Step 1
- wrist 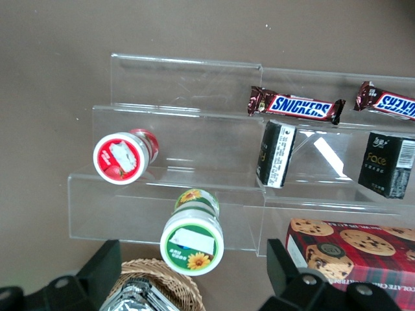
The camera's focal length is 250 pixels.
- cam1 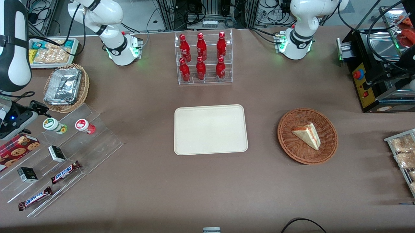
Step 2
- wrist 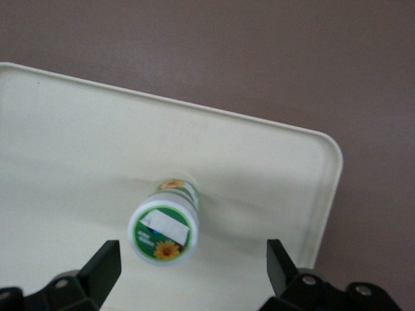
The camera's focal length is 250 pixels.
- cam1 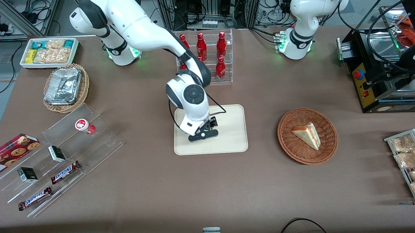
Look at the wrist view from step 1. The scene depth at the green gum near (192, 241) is 20.8 cm.
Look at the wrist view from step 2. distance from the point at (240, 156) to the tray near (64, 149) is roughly 18.9 cm
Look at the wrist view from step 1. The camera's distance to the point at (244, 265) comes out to 47.3 cm.
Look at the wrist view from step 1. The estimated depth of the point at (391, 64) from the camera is 40.4 cm.
